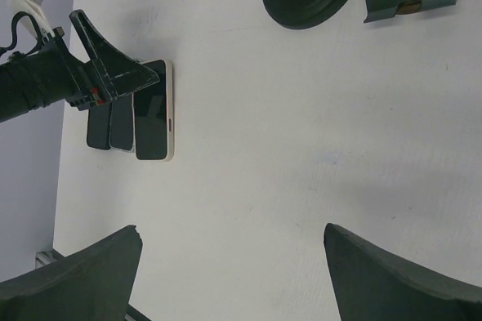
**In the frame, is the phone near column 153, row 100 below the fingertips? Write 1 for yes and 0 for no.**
0

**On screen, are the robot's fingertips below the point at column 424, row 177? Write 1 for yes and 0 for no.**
1

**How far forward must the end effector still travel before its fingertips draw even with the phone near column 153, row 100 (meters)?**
0.334

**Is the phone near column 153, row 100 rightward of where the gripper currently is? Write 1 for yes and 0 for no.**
0

